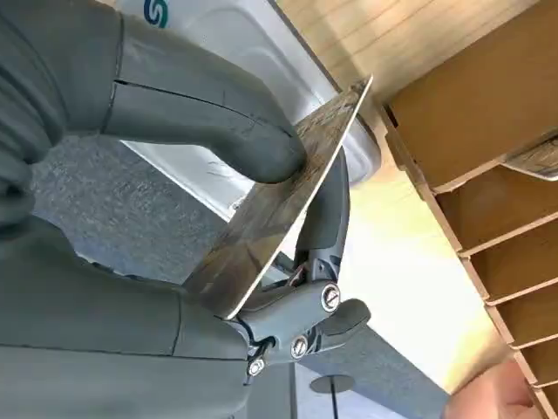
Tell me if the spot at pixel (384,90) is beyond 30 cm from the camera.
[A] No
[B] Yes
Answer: [A] No
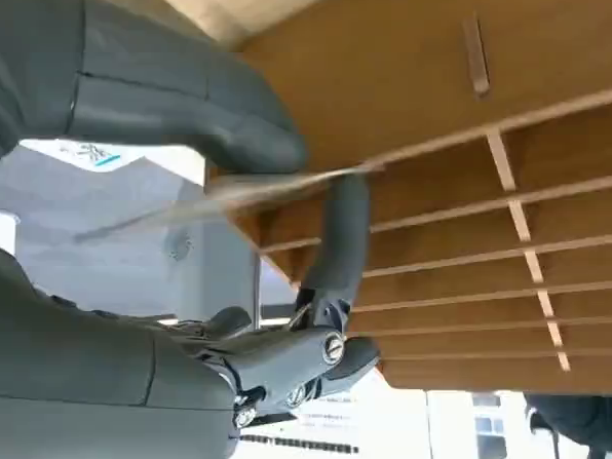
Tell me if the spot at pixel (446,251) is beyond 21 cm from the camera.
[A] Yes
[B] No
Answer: [B] No
